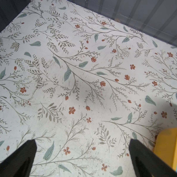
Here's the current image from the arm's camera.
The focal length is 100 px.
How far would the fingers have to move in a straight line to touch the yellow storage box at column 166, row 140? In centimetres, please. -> Estimated at 19.6 cm.
